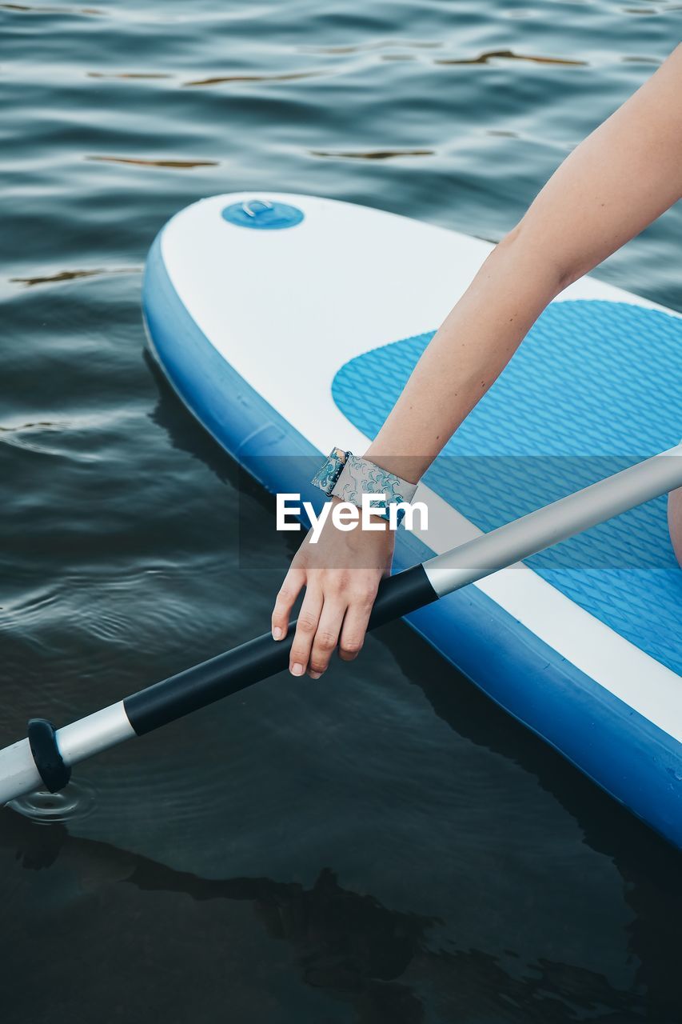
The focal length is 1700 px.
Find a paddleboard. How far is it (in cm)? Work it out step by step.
Location: (536, 438)
Edge pixels: (214, 198), (680, 843)
Size in pixels = sqrt((680 - 214)^2 + (843 - 198)^2) = 796 px
Physical size ≈ 87.5 cm
Depth = focal length * physical size / size in pixels = 1700 * 87.5 / 796 = 186.9 cm
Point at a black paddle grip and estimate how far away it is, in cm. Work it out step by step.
Location: (259, 661)
Edge pixels: (130, 719), (428, 581)
Size in pixels = sqrt((428 - 130)^2 + (719 - 581)^2) = 328 px
Physical size ≈ 25.5 cm
Depth = focal length * physical size / size in pixels = 1700 * 25.5 / 328 = 132.2 cm
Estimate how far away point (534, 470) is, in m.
1.753
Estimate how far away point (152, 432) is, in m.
2.084
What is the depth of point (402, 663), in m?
1.706
